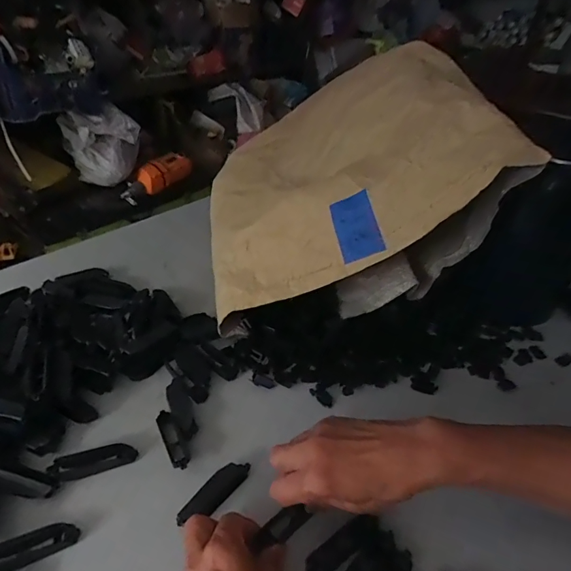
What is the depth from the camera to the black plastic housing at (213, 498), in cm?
38.0
